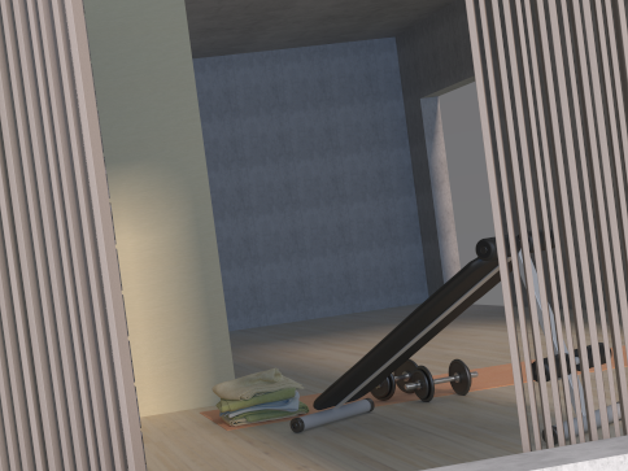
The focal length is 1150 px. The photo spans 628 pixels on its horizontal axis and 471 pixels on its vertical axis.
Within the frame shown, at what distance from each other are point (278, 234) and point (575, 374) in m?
8.95

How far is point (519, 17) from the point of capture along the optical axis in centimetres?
286

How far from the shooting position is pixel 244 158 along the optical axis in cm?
1170

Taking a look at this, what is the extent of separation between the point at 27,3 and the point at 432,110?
31.0 ft

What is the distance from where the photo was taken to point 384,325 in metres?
10.0

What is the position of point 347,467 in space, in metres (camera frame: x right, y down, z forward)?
(0.12, 0.83, 4.15)

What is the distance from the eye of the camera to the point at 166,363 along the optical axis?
6134 mm

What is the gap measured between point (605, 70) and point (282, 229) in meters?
8.92

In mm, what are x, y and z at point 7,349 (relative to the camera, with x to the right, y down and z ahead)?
(-682, 254, 2501)

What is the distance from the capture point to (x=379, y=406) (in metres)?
5.48

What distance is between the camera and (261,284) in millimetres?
11688

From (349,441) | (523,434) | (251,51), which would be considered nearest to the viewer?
(523,434)

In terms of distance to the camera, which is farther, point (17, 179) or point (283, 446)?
point (283, 446)

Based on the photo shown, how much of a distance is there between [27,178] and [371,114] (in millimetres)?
9693

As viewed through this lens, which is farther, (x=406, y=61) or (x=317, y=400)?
(x=406, y=61)

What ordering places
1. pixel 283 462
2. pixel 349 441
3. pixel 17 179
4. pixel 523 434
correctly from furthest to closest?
1. pixel 349 441
2. pixel 283 462
3. pixel 523 434
4. pixel 17 179

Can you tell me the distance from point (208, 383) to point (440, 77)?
578 cm

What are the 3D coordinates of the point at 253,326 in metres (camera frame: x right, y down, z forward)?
(-0.61, 0.92, 11.65)

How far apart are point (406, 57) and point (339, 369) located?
216 inches

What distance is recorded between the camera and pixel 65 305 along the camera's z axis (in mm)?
2561

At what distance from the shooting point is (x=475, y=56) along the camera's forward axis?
2832 millimetres

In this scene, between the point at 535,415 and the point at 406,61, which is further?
the point at 406,61

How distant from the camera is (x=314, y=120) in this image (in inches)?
469
